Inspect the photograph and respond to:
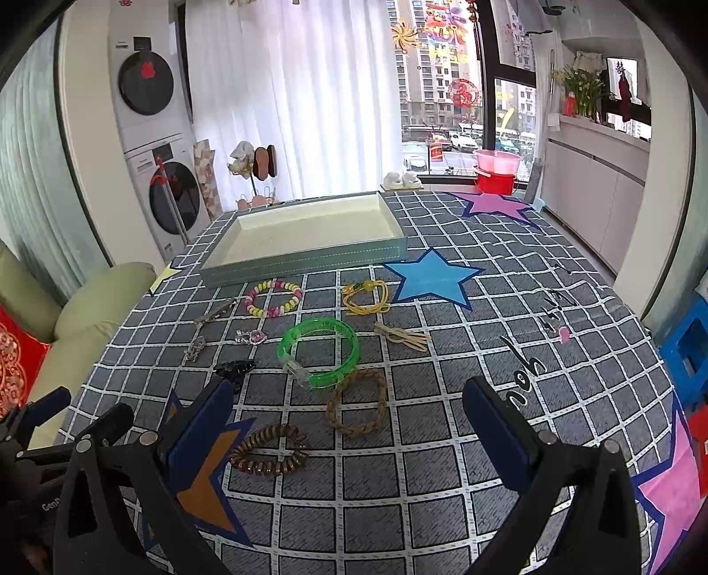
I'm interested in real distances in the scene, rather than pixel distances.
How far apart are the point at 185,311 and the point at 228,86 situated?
2.082 m

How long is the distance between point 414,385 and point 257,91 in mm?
2144

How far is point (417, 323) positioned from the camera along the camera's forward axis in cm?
26.6

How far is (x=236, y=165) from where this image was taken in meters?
1.684

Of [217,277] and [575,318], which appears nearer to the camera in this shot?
[575,318]

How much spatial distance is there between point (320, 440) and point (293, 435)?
21 mm

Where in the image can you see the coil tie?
[270,451]

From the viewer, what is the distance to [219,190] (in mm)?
1942

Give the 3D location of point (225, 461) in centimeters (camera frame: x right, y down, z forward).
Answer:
(-9.4, 12.5, 17.1)

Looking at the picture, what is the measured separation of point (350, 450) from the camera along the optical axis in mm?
175

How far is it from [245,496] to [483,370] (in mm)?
218

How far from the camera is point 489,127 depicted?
158.2 centimetres

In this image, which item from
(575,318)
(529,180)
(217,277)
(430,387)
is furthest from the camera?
(529,180)

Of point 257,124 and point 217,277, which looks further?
point 257,124

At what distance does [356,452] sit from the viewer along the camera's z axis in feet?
0.568

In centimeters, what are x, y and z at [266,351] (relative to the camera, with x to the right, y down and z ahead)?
(-7.9, 4.9, 25.8)

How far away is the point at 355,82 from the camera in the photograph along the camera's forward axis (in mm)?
1392

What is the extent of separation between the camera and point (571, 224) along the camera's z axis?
53.87 inches
